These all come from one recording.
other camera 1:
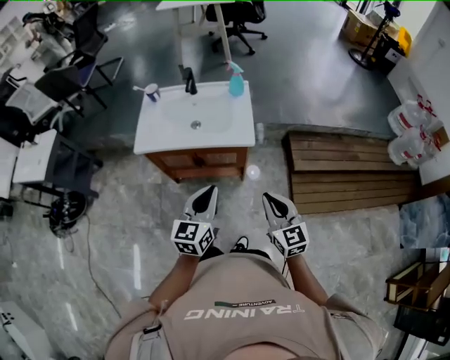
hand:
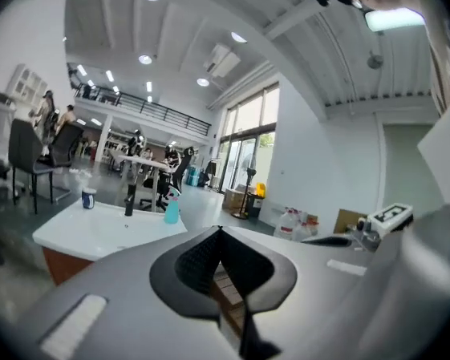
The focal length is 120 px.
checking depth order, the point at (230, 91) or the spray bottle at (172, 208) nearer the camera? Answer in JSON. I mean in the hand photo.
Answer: {"result": "spray bottle at (172, 208)"}
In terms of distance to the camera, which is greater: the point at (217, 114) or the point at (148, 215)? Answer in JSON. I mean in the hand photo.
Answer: {"result": "point at (217, 114)"}
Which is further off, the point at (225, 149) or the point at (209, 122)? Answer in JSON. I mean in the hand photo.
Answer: {"result": "point at (209, 122)"}
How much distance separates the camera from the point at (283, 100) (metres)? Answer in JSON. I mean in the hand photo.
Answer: {"result_m": 2.84}
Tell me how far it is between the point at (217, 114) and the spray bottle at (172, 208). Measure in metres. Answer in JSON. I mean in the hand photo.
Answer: {"result_m": 6.58}
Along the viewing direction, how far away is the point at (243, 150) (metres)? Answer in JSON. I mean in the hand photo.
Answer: {"result_m": 4.48}
